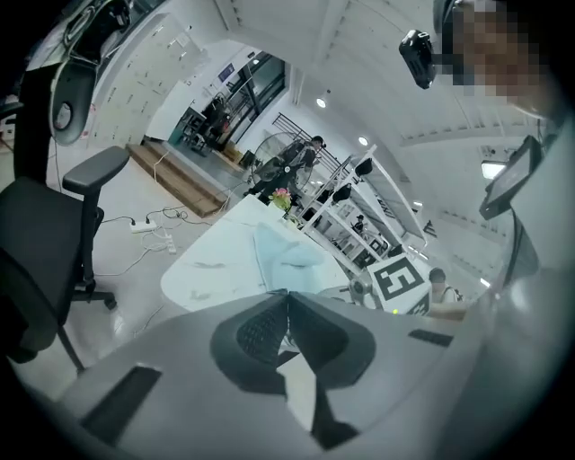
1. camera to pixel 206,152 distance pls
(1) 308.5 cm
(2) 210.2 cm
1
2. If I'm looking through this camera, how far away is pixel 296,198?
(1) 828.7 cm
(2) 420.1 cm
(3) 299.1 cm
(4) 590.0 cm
3
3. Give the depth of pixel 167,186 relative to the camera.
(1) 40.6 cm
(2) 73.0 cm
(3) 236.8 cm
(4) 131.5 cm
4
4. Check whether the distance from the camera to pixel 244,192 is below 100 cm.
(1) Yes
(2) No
2
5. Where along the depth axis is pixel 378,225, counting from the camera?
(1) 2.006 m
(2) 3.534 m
1
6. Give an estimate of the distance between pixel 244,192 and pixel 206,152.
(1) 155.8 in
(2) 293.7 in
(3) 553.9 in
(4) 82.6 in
4
